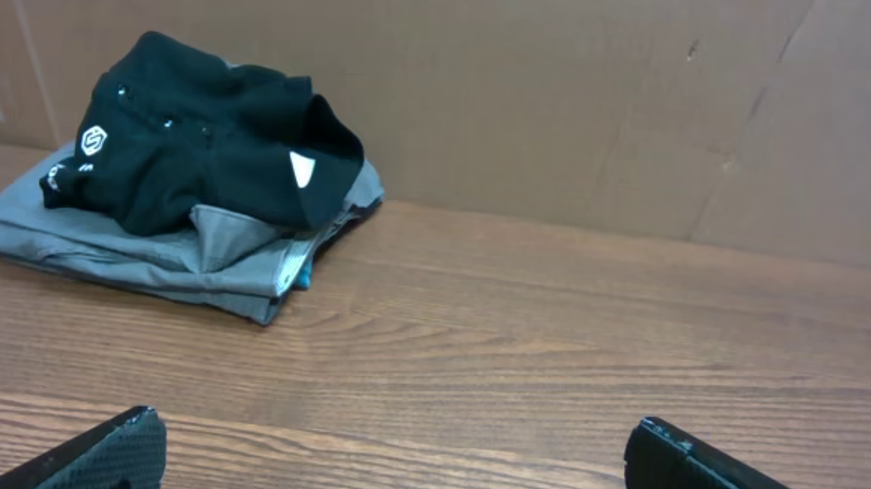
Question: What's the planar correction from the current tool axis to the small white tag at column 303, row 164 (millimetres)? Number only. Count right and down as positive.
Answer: [-86, 40]

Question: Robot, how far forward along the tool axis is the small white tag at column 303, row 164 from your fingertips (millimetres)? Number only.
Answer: 356

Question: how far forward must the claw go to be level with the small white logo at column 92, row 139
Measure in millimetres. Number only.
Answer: 317

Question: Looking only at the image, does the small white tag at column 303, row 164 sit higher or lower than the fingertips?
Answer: higher

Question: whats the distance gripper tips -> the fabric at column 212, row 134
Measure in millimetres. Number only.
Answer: 393

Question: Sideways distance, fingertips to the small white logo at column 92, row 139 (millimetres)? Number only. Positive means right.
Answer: -244

